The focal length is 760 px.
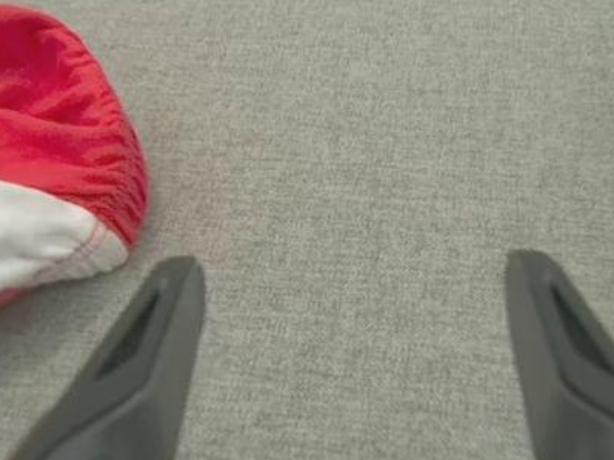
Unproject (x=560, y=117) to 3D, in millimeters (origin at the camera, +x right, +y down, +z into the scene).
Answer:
(69, -31, 204)

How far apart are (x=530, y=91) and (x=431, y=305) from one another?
0.267 ft

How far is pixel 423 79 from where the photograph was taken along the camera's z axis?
0.219 meters

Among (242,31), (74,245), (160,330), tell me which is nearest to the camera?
(160,330)

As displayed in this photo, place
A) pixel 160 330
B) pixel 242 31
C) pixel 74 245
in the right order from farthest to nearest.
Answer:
pixel 242 31, pixel 74 245, pixel 160 330

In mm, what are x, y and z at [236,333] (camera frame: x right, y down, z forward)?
(-15, 22, 166)

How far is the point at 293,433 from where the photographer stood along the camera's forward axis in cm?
15.0

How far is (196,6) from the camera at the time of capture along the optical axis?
0.257 meters

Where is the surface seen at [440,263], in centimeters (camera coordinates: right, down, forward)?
(3.1, 0.8, 17.3)

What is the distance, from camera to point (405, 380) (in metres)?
0.155

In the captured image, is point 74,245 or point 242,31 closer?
point 74,245

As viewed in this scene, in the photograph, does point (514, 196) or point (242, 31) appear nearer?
point (514, 196)

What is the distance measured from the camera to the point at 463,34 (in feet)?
0.769

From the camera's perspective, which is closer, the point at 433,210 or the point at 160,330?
the point at 160,330

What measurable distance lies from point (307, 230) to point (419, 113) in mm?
52

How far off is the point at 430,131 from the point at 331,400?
84 millimetres

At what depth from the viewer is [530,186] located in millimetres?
188

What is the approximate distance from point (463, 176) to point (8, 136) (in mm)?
109

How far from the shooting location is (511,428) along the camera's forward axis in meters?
0.147

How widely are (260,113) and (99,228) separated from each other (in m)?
0.066

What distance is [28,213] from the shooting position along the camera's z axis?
155mm

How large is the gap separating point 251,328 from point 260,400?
17 millimetres

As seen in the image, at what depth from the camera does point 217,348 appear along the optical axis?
163 mm
